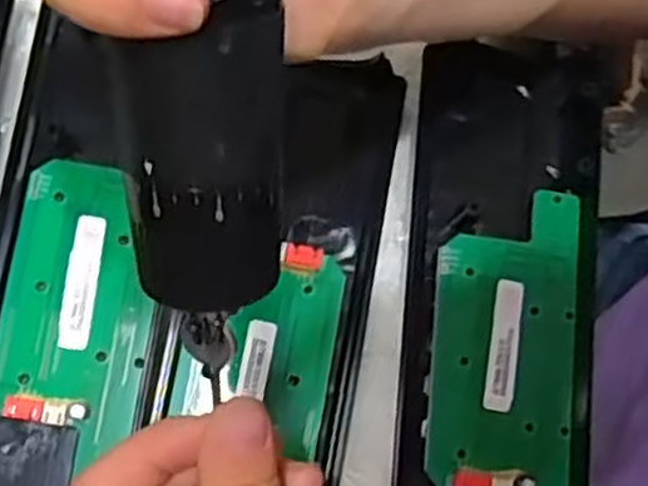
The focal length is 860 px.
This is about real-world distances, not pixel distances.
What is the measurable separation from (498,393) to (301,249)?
0.293 feet

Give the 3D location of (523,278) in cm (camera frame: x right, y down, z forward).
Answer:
(7.5, 1.4, 32.3)

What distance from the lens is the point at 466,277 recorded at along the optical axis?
12.60 inches

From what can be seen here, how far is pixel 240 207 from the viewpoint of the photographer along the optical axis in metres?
0.18

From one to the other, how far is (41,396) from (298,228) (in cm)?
11.1

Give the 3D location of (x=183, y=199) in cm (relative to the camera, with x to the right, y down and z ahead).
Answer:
(-2.8, -0.8, 17.6)

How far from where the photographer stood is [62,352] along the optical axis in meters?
0.30

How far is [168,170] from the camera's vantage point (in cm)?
17.4

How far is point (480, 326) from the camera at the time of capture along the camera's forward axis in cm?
31.6

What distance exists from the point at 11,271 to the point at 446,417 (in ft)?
0.55

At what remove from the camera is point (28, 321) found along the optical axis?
0.31 m

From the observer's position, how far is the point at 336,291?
0.32m

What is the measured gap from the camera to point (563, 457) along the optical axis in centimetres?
30.5

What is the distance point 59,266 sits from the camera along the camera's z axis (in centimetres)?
31.2

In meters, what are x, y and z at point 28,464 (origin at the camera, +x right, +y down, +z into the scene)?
(-0.107, 0.080, 0.301)

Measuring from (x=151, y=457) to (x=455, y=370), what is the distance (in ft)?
0.42
